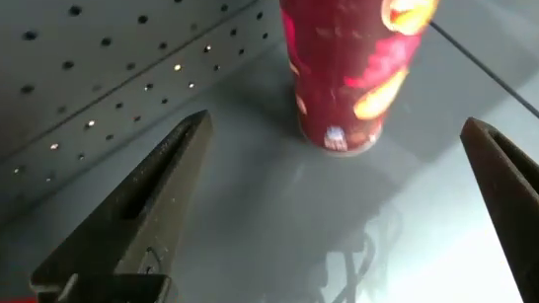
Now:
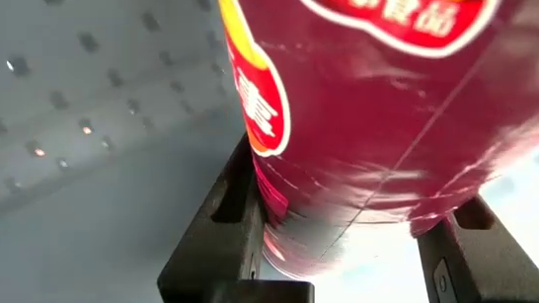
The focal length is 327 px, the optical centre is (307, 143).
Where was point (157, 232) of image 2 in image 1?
[266, 128]
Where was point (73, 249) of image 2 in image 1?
[216, 143]
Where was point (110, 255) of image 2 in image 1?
[239, 144]
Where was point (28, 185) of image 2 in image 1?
[184, 103]
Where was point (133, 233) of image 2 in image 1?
[251, 130]
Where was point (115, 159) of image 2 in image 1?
[230, 85]
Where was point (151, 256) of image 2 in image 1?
[266, 142]
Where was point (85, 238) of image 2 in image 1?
[222, 136]
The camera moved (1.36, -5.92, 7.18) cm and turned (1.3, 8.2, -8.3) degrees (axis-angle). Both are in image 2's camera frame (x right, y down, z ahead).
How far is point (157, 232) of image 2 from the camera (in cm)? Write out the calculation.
Match in image 1: (266, 128)
Lens distortion: small
Without the rotation = (266, 128) rotated by (-1.3, -8.2, 8.3) degrees = (220, 126)
Shift in y = 126 - 232 = -106 px
Pixels from centre = 126 - 143 = -17 px
Depth = (focal length * move down - pixels from centre * move ahead) / shift = (327 * (-5.92) - (-17) * 7.18) / (-106) = (-1935.84 - (-122.06)) / (-106) = -1813.78 / (-106) = 17.1 cm
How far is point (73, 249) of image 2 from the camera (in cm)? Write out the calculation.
Match in image 1: (216, 143)
Lens distortion: small
Without the rotation = (216, 143) rotated by (-1.3, -8.2, 8.3) degrees = (164, 133)
Shift in y = 133 - 249 = -116 px
Pixels from centre = 133 - 143 = -10 px
Depth = (focal length * move down - pixels from centre * move ahead) / shift = (327 * (-5.92) - (-10) * 7.18) / (-116) = (-1935.84 - (-71.8)) / (-116) = -1864.04 / (-116) = 16.1 cm
